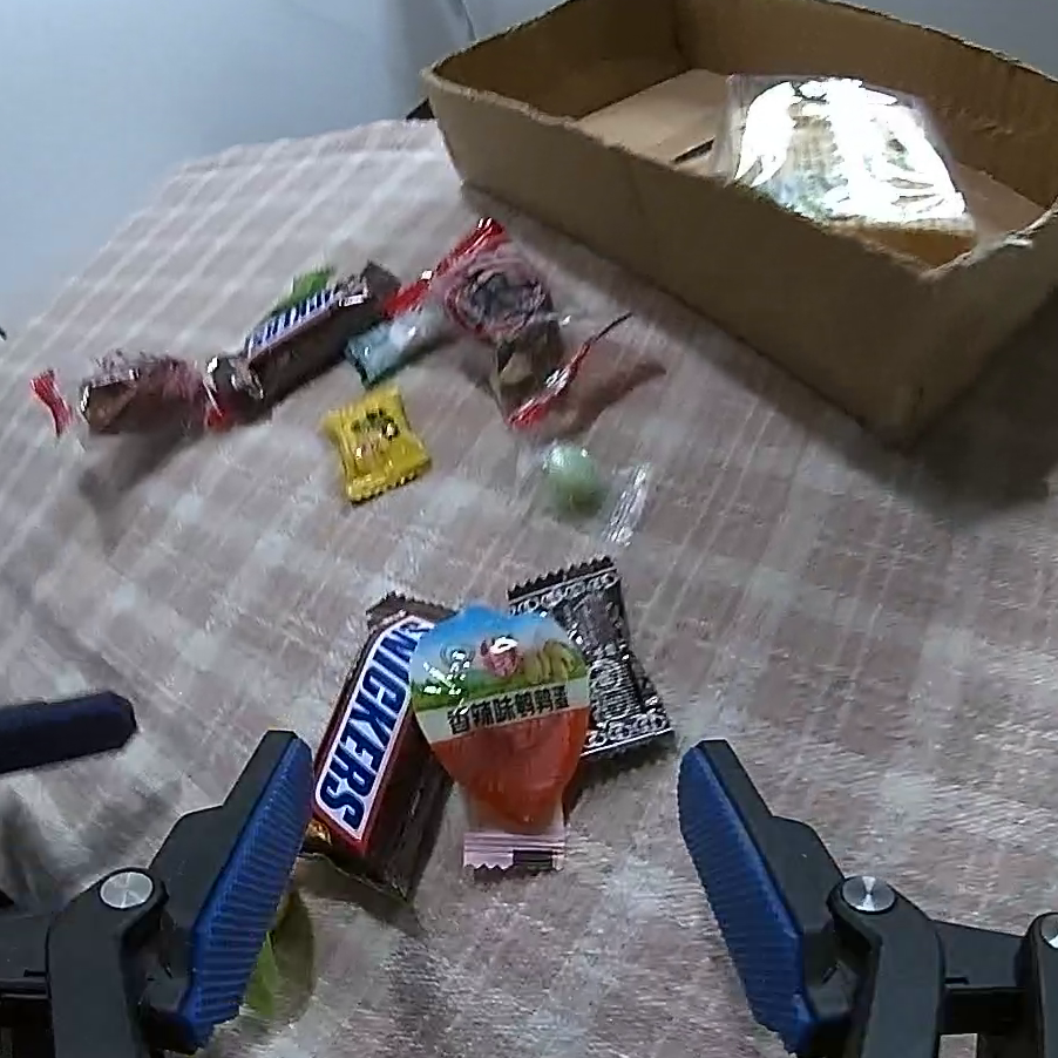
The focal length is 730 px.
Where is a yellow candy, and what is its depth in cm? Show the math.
Position in the image: (375, 439)
Edge pixels: (341, 460), (409, 426)
Apparent size = sqrt((409 - 341)^2 + (460 - 426)^2) = 76 px
Real size ≈ 2.5 cm
Distance = focal length * real size / apparent size = 730 * 2.5 / 76 = 24.0 cm
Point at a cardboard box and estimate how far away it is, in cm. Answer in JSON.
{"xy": [590, 74], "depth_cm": 30.9}
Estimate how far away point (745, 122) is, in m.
0.213
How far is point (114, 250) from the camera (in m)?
0.431
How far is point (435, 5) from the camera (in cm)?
66.8
